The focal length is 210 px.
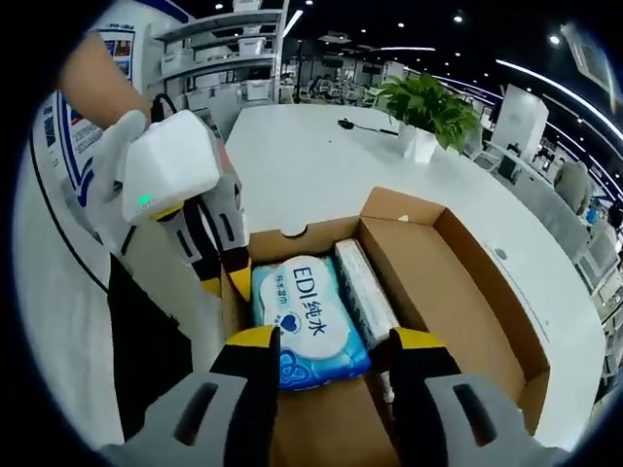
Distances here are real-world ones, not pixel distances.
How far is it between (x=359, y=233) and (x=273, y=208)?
0.678 feet

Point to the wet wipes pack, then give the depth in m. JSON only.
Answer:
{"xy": [310, 319], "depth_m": 0.173}

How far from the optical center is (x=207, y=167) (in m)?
0.090

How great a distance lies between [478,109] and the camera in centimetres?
368.3

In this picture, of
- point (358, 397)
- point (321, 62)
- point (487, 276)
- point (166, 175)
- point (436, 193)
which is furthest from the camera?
point (321, 62)

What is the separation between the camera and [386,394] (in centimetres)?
15.4

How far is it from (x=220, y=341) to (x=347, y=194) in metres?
0.369

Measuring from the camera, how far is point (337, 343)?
6.25 inches

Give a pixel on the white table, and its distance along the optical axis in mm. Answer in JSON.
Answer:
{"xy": [322, 166], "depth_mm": 530}

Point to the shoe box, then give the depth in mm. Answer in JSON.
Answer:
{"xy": [467, 292], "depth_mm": 204}

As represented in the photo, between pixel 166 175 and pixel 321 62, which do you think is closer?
pixel 166 175

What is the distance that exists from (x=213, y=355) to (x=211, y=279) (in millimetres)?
99

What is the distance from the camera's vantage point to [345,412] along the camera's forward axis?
155mm

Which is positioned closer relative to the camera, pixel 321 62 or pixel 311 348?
pixel 311 348

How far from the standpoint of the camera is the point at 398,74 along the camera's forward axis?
4744 mm

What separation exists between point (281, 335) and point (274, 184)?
359 millimetres

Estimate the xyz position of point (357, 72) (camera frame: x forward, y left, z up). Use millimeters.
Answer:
(4689, -939, 5053)

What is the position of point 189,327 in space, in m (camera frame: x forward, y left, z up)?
(0.202, 0.177, -0.115)

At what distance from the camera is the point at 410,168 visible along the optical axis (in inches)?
23.71

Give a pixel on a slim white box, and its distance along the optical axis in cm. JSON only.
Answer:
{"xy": [362, 287], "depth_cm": 19.7}

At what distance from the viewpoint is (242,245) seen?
0.574 ft
